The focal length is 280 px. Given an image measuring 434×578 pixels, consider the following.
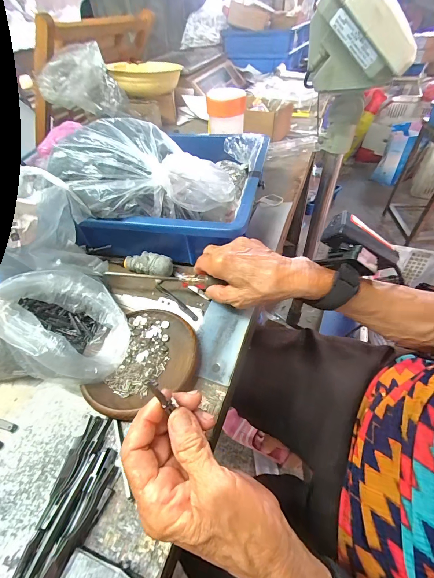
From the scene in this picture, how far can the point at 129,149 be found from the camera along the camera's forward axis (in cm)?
34.5

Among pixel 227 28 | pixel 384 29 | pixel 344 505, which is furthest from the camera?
pixel 227 28

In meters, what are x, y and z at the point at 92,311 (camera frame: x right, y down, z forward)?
(-0.133, 0.024, 0.297)

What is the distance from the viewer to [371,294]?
27.3cm

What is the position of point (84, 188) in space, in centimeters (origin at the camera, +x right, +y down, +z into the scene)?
(-15.3, -11.6, 32.1)

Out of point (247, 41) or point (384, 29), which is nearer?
point (384, 29)

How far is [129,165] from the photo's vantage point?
33.7 centimetres

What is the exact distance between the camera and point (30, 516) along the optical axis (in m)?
0.209

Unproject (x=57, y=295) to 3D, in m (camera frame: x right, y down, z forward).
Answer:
(-0.164, 0.007, 0.286)

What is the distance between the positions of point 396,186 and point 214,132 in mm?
1623

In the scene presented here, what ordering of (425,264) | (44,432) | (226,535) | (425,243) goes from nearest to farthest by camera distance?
(226,535) < (44,432) < (425,264) < (425,243)

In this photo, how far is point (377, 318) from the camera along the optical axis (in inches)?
11.08

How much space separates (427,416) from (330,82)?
1.553 feet

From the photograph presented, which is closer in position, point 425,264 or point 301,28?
point 425,264

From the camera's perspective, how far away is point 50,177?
0.985 ft

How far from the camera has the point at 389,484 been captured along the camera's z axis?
0.235m

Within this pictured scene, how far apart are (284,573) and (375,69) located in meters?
0.544

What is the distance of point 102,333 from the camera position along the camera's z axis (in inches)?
11.71

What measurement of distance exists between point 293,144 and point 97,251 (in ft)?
1.548

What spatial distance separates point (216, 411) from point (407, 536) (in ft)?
0.538

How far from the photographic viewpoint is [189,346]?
28.1 centimetres

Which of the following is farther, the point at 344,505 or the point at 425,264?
the point at 425,264

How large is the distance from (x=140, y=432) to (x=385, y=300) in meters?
0.249
